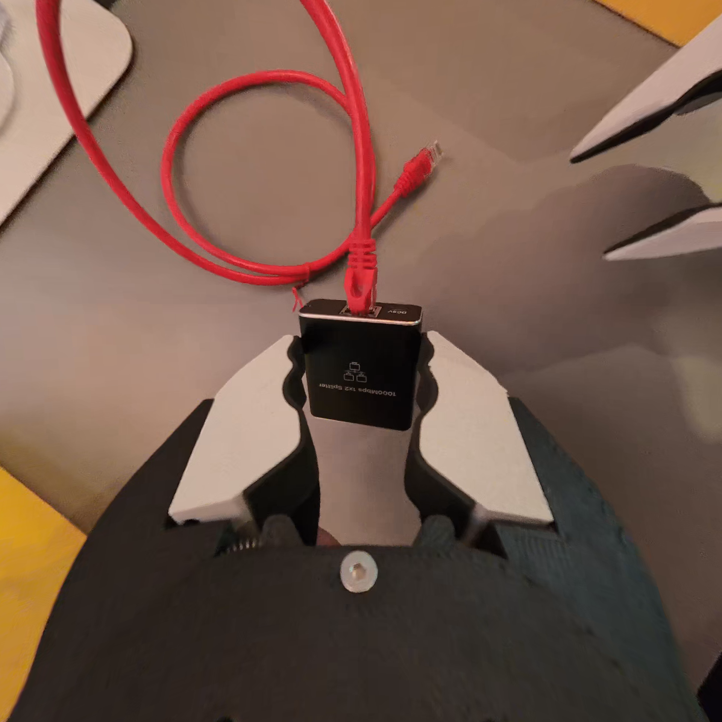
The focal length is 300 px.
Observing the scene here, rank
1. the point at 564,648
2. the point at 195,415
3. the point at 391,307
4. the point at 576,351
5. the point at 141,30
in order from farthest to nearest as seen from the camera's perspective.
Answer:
the point at 141,30, the point at 576,351, the point at 391,307, the point at 195,415, the point at 564,648

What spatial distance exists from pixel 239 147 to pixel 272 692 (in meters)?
0.268

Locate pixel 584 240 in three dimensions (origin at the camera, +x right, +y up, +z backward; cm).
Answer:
(14.5, 7.8, -19.7)

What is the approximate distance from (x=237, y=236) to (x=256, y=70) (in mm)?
121

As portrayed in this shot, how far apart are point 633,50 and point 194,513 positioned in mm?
351

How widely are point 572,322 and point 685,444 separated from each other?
10.0cm

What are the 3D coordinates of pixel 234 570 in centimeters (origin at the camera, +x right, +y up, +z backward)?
(-2.0, -3.4, -4.9)

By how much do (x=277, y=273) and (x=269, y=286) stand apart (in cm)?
1.3

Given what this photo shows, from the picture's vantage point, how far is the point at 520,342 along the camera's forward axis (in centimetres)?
19.5

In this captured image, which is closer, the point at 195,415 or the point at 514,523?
the point at 514,523

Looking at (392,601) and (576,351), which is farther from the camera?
(576,351)

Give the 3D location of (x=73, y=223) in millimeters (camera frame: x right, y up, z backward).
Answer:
(-203, 97, -214)

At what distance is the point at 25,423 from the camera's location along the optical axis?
0.677 feet

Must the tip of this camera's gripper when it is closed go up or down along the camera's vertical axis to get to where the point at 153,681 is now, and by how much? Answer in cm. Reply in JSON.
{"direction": "down", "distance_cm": 5.2}

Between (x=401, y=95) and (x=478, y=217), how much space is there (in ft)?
0.332

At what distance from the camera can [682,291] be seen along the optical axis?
19.2cm

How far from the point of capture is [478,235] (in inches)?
7.89

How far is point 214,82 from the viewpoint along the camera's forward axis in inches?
8.46

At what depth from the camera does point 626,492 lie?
186mm

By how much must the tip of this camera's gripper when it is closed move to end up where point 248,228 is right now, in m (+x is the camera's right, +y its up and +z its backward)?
(-0.077, 0.080, -0.066)

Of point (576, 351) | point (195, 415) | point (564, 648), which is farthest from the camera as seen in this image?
point (576, 351)

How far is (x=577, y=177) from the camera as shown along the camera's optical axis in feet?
0.655

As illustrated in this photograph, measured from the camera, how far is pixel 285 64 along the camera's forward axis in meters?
0.213

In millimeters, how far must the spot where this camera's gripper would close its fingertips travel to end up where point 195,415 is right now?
79

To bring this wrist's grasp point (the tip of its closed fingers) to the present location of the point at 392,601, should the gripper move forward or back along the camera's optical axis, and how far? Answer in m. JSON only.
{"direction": "back", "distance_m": 0.097}

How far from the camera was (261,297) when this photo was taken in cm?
20.5
